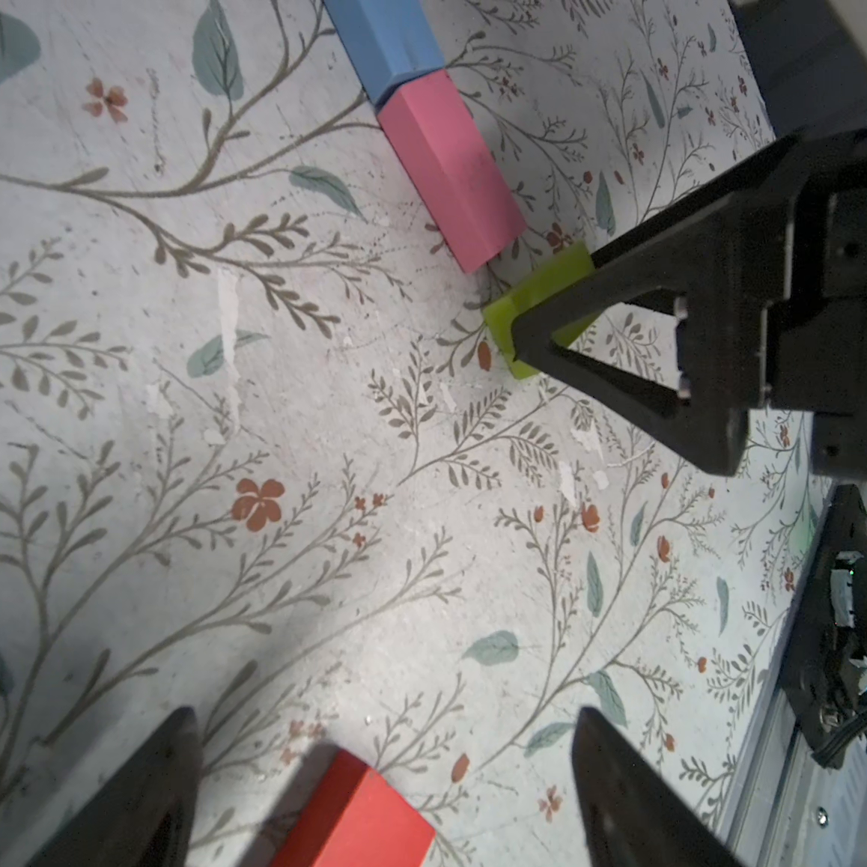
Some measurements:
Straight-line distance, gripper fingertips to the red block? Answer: 4 cm
